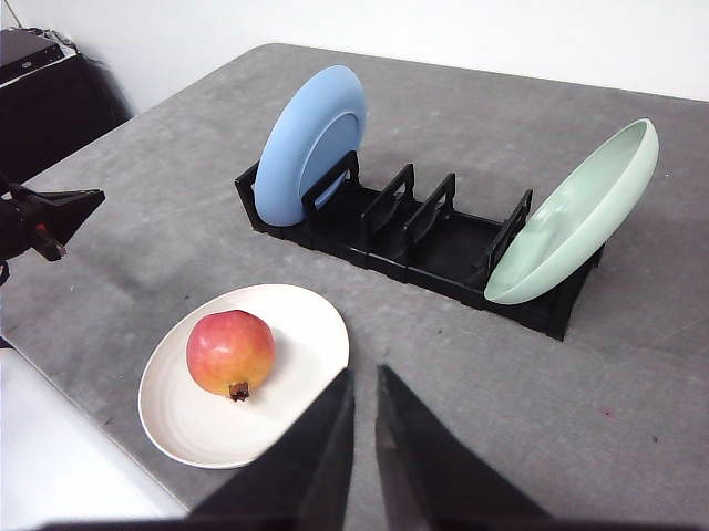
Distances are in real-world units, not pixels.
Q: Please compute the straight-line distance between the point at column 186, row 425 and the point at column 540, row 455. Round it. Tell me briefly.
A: Roughly 0.31 meters.
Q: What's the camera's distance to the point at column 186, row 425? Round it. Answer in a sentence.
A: I'd say 0.46 meters.
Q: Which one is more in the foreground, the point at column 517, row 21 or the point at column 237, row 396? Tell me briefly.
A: the point at column 237, row 396
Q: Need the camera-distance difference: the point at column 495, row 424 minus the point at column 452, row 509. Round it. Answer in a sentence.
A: It's 0.36 meters farther away.
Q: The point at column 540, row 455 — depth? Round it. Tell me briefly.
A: 0.40 meters, roughly.
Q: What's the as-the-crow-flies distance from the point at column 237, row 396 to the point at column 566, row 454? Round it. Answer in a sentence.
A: I get 0.28 meters.
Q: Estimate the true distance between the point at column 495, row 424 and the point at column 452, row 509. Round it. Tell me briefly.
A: ~0.39 meters
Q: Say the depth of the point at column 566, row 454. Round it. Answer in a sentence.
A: It's about 0.39 meters away.
